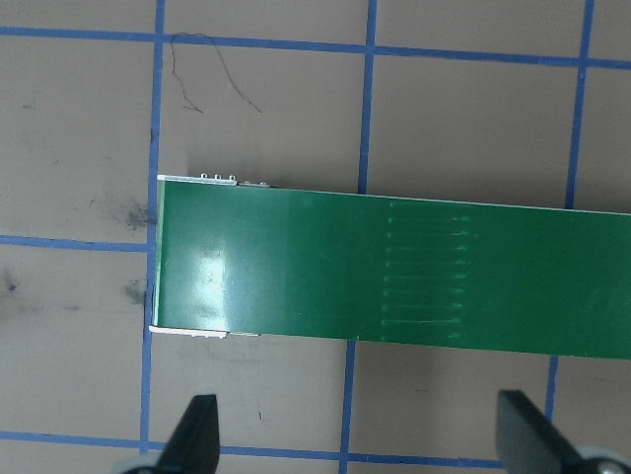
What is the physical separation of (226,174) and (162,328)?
185mm

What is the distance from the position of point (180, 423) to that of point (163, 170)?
17.65 inches

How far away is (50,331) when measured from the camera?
54.1 cm

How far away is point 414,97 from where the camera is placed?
52.4cm

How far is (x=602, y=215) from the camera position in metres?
0.465

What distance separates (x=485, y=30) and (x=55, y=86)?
0.498 m

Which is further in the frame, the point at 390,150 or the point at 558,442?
the point at 390,150

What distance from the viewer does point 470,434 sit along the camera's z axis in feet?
1.789

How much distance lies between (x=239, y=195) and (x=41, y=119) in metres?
0.266

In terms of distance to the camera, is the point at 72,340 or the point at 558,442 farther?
the point at 72,340

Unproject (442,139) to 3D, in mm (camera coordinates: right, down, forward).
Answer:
(140, -109, 526)

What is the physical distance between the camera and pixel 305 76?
0.523 metres

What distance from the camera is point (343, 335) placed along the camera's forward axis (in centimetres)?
46.8

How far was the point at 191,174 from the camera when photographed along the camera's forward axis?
530mm

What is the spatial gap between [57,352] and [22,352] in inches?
1.70

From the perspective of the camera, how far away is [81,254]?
1.757 feet

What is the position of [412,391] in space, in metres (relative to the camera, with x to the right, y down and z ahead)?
(0.109, 0.187, 0.543)

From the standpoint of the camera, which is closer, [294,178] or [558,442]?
[558,442]

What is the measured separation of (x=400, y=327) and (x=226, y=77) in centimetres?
33.9

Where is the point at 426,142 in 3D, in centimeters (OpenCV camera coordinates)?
(12.2, -10.6, 52.7)

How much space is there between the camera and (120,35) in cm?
52.1
